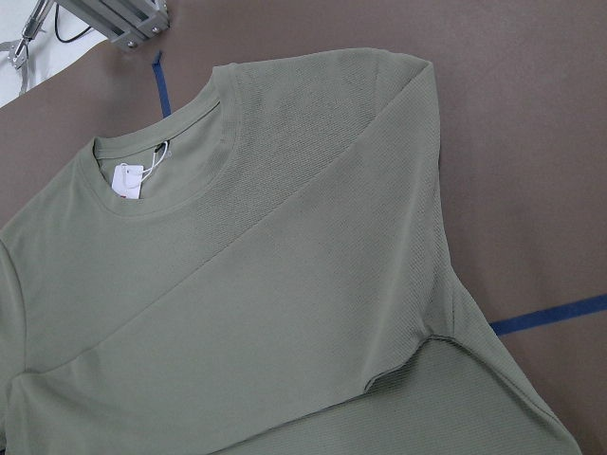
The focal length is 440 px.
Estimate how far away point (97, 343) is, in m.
0.446
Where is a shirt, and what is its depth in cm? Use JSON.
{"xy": [270, 303], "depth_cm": 38.0}
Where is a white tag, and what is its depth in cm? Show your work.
Pixel: (125, 184)
Edges: (125, 197), (128, 165)
Span in pixels = √((128 − 125)² + (197 − 165)²) = 32 px
Actual span ≈ 3.5 cm
Depth = focal length × actual span / span in pixels = 440 × 3.5 / 32 = 48.1 cm
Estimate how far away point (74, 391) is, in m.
0.447
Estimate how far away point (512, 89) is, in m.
0.335
